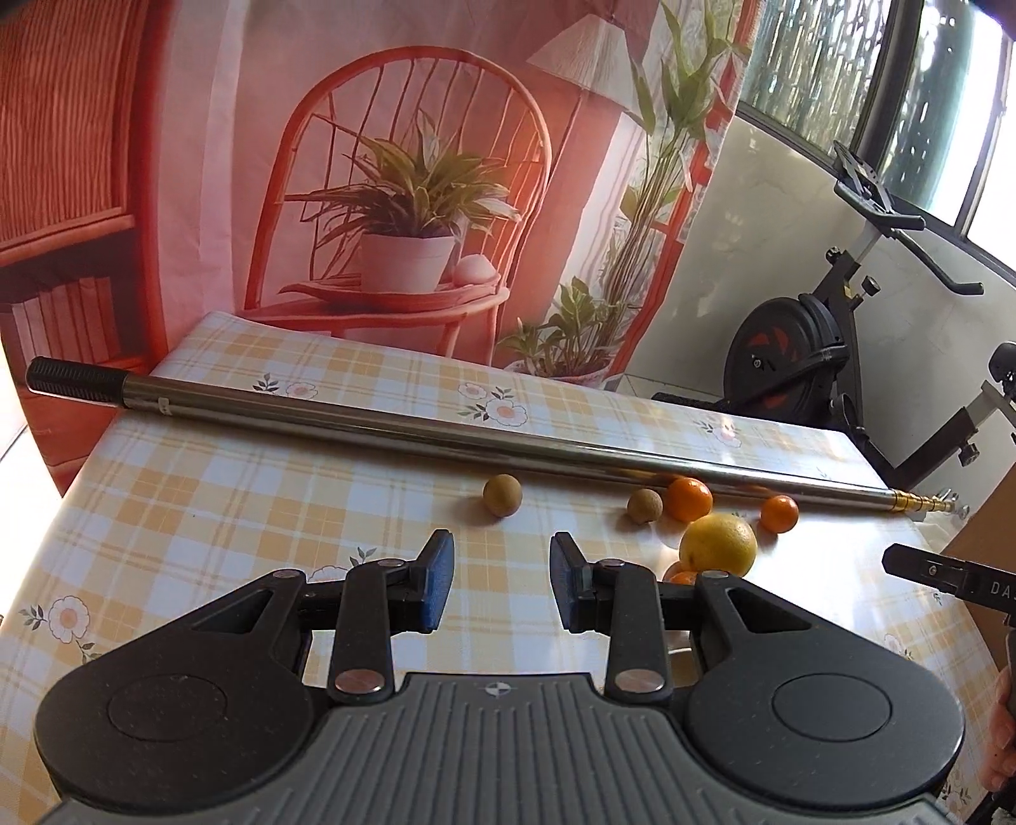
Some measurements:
[request] Put a dot at the midpoint of the small orange mandarin near (689,499) and the long steel pole near (100,385): is the small orange mandarin near (689,499) to the dot's left or right?
[reply] right
[request] Which piece, left or right, would the long steel pole near (100,385) land in if the picture were sliced top to bottom at a point between the small tan fruit near (502,494) and the long steel pole near (100,385)?
[reply] left
[request] Would moving the gripper leftward in the image take it from the small tan fruit near (502,494) toward the small orange mandarin near (689,499)?
[reply] no
